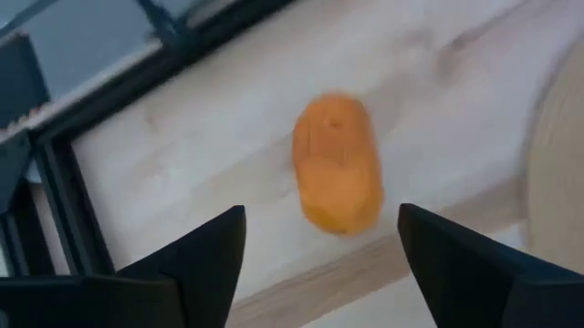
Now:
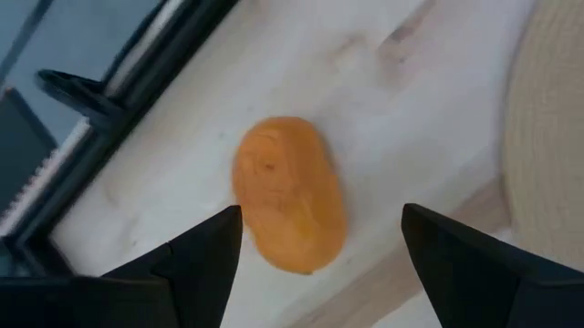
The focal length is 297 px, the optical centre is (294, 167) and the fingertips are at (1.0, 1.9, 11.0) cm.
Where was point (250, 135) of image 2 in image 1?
[321, 99]
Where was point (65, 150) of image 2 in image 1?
[123, 64]
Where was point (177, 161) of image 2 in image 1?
[230, 102]
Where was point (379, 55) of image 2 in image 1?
[438, 55]
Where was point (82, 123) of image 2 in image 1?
[153, 44]
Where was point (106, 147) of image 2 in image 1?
[166, 69]
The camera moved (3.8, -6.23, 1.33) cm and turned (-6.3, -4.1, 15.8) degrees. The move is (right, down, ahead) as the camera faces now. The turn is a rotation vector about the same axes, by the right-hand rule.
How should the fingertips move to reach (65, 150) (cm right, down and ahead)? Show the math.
Same point in image 1: (123, 64)
Lens distortion: small
Corrected for the turn = (123, 64) rotated by (6.3, 4.1, -15.8) degrees = (119, 80)
Parallax in y = 80 − 150 = -70 px
Pixels from centre = 80 − 167 = -87 px
Depth = (focal length × move down − pixels from centre × move ahead) ÷ parallax = (297 × (-6.23) − (-87) × 1.33) ÷ (-70) = (-1850.31 − (-115.71)) ÷ (-70) = -1734.6 ÷ (-70) = 24.8 cm
Right of the camera ≈ -19.5 cm
Down from the camera ≈ -1.4 cm
Offset = (right, down, depth) − fingertips = (-19.5, -1.4, 24.8) − (1.0, 1.9, 11.0) = (-20.5, -3.3, 13.8) cm
Between the fingers? no
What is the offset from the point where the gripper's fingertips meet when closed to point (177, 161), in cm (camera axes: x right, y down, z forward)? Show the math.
Same point in image 1: (230, 102)
Lens distortion: small
Corrected for the turn = (230, 102) rotated by (6.3, 4.1, -15.8) degrees = (230, 86)
Parallax in y = 86 − 161 = -75 px
Pixels from centre = 86 − 167 = -81 px
Depth = (focal length × move down − pixels from centre × move ahead) ÷ parallax = (297 × (-6.23) − (-81) × 1.33) ÷ (-75) = (-1850.31 − (-107.73)) ÷ (-75) = -1742.58 ÷ (-75) = 23.2 cm
Right of the camera = (x − centre x) × depth ÷ focal length = (177 − 294) × 23.2 ÷ 297 = -9.1 cm
Down from the camera = (y − centre y) × depth ÷ focal length = (161 − 167) × 23.2 ÷ 297 = -0.5 cm
Offset = (right, down, depth) − fingertips = (-9.1, -0.5, 23.2) − (1.0, 1.9, 11.0) = (-10.1, -2.4, 12.2) cm
Between the fingers? no
